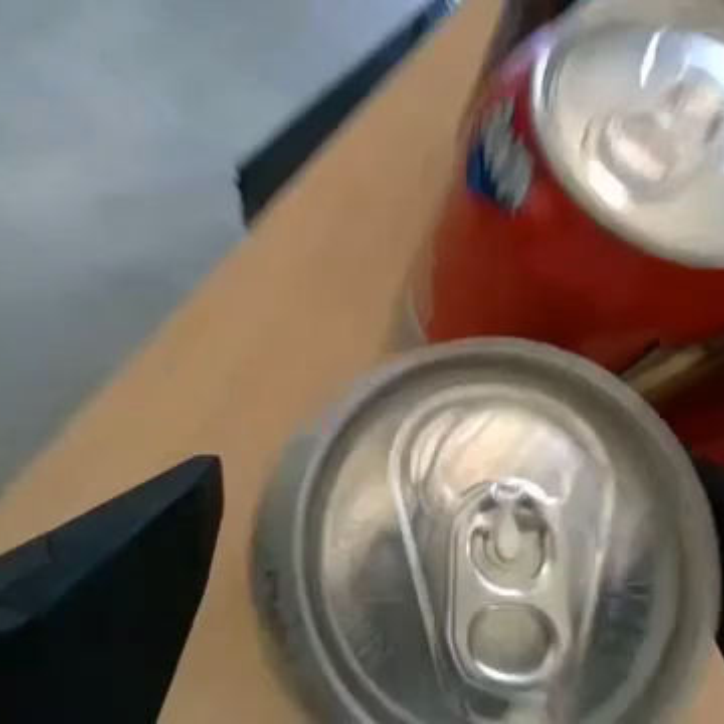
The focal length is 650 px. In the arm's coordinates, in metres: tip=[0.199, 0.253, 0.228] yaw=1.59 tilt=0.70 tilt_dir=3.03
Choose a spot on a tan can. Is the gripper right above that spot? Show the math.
Tan can: pixel (487, 539)
Going straight down, the gripper lands at: (435, 482)
Gap right in the image ≈ 0.001 m
Gap up in the image ≈ -0.011 m
Image right, in the arm's axes = (cos(yaw), sin(yaw)) = (cos(1.59), sin(1.59)) = (-0.019, 1.000)
Image up, in the arm's axes = (-sin(yaw), cos(yaw)) = (-1.000, -0.019)
Move = gap right × image right + gap up × image up = 0.001 × (-0.019, 1.000) + (-0.011) × (-1.000, -0.019) = (0.011, 0.001) m
Target = tip + move = (0.199, 0.253) + (0.011, 0.001) = (0.210, 0.254) m
Distance to move = √(0.011² + 0.001²) = 0.011 m
Lined up (within 0.02 m)? 0.011 < 0.02, so yes
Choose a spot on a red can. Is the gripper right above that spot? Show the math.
Red can: pixel (642, 192)
Going straight down, the gripper lands at: (435, 482)
Gap right in the image ≈ 0.028 m
Gap up in the image ≈ 0.040 m
Image right, in the arm's axes = (cos(yaw), sin(yaw)) = (cos(1.59), sin(1.59)) = (-0.019, 1.000)
Image up, in the arm's axes = (-sin(yaw), cos(yaw)) = (-1.000, -0.019)
Move = gap right × image right + gap up × image up = 0.028 × (-0.019, 1.000) + 0.040 × (-1.000, -0.019) = (-0.041, 0.027) m
Target = tip + move = (0.199, 0.253) + (-0.041, 0.027) = (0.158, 0.280) m
Distance to move = √((-0.041)² + 0.027²) = 0.049 m
Lined up (within 0.02 m)? 0.049 ≥ 0.02, so no
